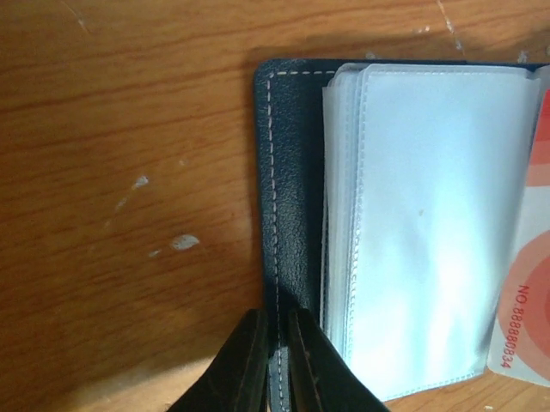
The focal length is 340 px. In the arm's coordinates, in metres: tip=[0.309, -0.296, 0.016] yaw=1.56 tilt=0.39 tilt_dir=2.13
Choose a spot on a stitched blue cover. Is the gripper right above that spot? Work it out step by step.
Stitched blue cover: pixel (289, 85)
Spot straight below the gripper: (276, 330)
Gap right in the picture ≈ 0.003 m
Gap up in the picture ≈ 0.065 m
Picture right, in the arm's axes = (cos(yaw), sin(yaw)) = (cos(1.56), sin(1.56)) = (0.011, 1.000)
Picture up, in the arm's axes = (-sin(yaw), cos(yaw)) = (-1.000, 0.011)
Move = gap right · picture right + gap up · picture up = 0.003 · (0.011, 1.000) + 0.065 · (-1.000, 0.011) = (-0.065, 0.004) m
Target = tip + move = (0.309, -0.296) + (-0.065, 0.004) = (0.244, -0.292) m
Distance to move = √((-0.065)² + 0.004²) = 0.065 m
Lined up (within 0.02 m)? 0.065 ≥ 0.02, so no
